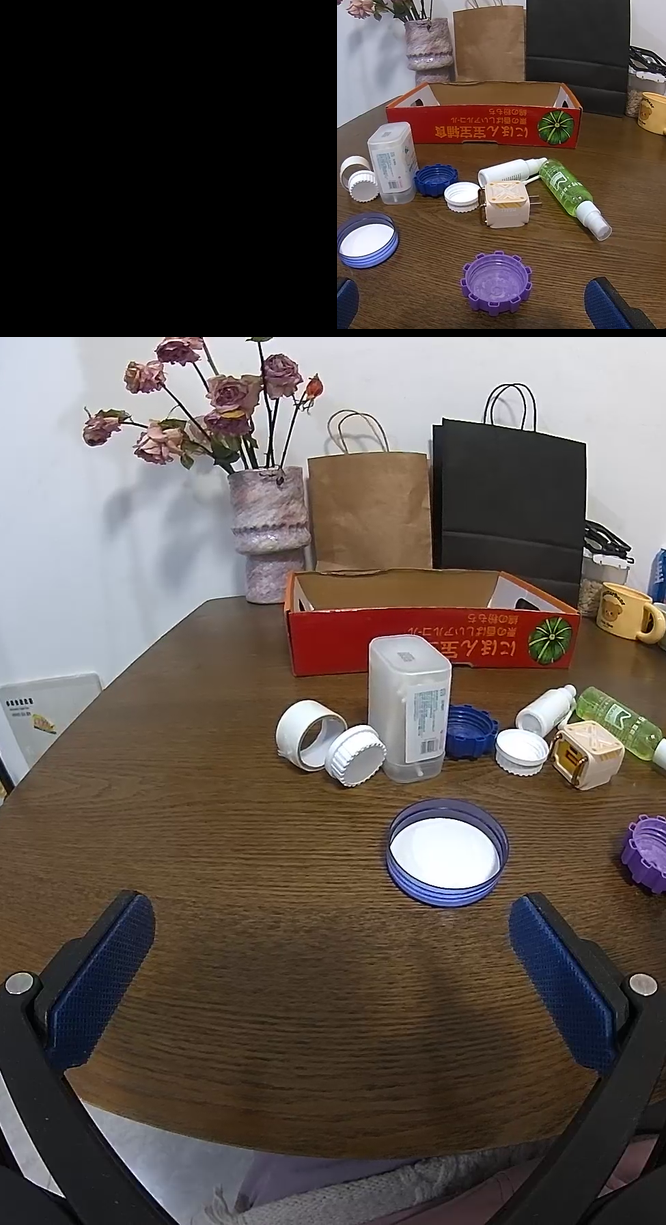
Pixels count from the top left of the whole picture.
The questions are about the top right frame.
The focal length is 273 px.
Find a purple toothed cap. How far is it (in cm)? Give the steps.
Pixel: (496, 281)
Edges: (461, 288), (530, 277)
Span in pixels = sqrt((530 - 461)**2 + (288 - 277)**2) = 70 px
Actual span ~ 5.1 cm
Distance = focal length * actual span / span in pixels = 273 * 5.1 / 70 = 19.9 cm
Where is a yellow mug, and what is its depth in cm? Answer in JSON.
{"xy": [659, 115], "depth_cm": 46.2}
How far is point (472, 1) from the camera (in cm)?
62.2
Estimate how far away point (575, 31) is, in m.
0.505
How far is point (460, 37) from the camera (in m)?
0.660
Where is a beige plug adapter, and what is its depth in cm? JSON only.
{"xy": [505, 205], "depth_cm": 25.5}
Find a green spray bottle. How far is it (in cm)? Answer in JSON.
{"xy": [572, 197], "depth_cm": 26.6}
